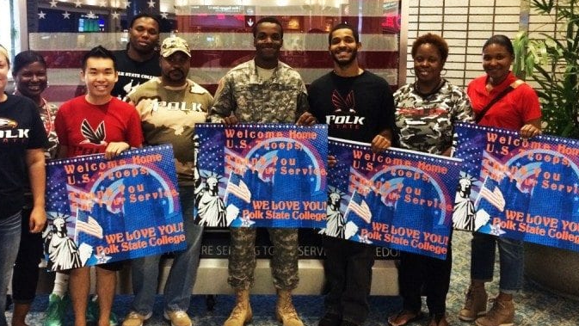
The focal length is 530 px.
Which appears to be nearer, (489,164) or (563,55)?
(489,164)

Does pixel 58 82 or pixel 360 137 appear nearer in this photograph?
pixel 360 137

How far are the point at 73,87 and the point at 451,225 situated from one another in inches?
99.3

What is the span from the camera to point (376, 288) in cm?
327

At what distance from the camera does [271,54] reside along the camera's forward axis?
2.83 metres

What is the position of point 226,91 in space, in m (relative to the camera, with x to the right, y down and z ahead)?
(-0.34, -0.39, 2.89)

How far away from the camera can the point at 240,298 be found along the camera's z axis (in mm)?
3078

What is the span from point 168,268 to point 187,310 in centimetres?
30

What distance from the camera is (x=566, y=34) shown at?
354 cm

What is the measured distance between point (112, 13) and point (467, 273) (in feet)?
10.5

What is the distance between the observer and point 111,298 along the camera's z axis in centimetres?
287

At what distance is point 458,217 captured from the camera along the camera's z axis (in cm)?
292

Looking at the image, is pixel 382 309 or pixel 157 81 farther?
pixel 382 309

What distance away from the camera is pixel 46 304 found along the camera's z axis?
11.1ft

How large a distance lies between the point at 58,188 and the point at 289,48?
173cm

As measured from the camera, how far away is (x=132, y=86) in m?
3.13

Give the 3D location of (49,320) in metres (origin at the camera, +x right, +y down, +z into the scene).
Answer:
(-1.37, 0.90, 3.00)

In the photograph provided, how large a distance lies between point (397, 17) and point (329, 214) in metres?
1.44

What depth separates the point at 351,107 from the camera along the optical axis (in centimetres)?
285

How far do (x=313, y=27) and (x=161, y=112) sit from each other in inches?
49.6

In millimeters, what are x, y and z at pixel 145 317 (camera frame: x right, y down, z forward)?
(-842, 907, 3104)
